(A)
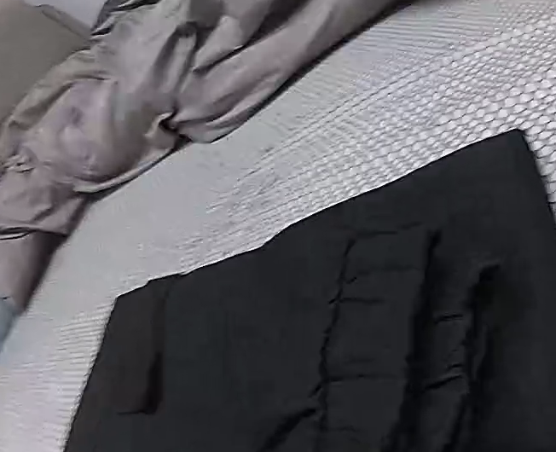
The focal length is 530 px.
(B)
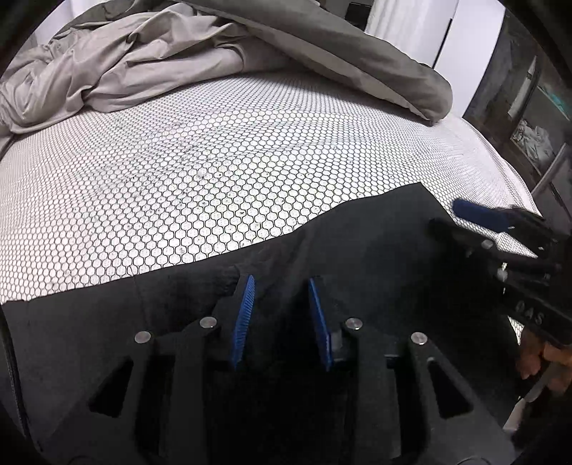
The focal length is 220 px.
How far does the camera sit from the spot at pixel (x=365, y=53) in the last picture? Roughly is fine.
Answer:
307 mm
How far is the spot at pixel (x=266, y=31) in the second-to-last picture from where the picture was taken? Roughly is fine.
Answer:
666 mm
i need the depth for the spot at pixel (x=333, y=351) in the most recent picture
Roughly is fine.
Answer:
69 mm
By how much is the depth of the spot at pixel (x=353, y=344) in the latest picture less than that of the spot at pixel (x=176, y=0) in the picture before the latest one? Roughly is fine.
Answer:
649 mm
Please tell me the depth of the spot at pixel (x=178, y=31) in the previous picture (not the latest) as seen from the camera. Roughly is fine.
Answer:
719 mm
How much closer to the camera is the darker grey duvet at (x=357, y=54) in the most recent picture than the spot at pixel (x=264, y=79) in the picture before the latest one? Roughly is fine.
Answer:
355 mm
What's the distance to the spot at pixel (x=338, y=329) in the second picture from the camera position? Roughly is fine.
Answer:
78 mm
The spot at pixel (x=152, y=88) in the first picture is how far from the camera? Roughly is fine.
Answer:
757 mm
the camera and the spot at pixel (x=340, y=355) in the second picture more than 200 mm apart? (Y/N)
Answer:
N
